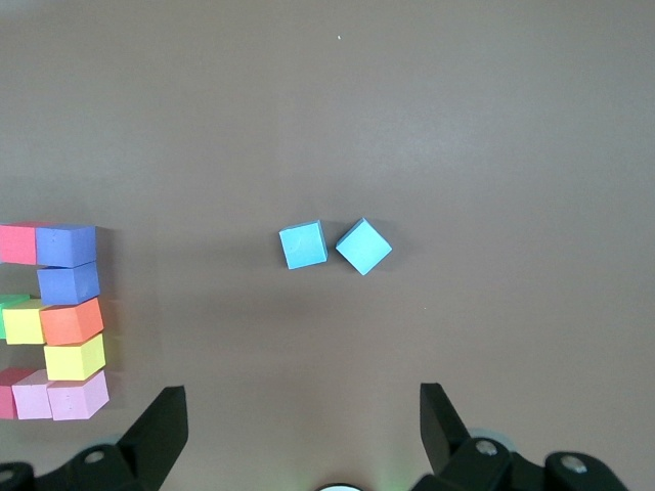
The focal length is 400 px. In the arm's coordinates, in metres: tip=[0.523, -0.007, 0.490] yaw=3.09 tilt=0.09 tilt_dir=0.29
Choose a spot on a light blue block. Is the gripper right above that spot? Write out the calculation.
Light blue block: at (362, 246)
Going straight down, the gripper lands at: (343, 244)
Gap right in the image ≈ 0.029 m
Gap up in the image ≈ -0.002 m
Image right, in the arm's axes = (cos(yaw), sin(yaw)) = (cos(3.09), sin(3.09)) = (-0.999, 0.052)
Image up, in the arm's axes = (-sin(yaw), cos(yaw)) = (-0.052, -0.999)
Move = gap right × image right + gap up × image up = 0.029 × (-0.999, 0.052) + (-0.002) × (-0.052, -0.999) = (-0.029, 0.004) m
Target = tip + move = (0.523, -0.007) + (-0.029, 0.004) = (0.494, -0.003) m
Length of the move = √((-0.029)² + 0.004²) = 0.029 m
Lined up (within 0.02 m)? 0.029 ≥ 0.02, so no
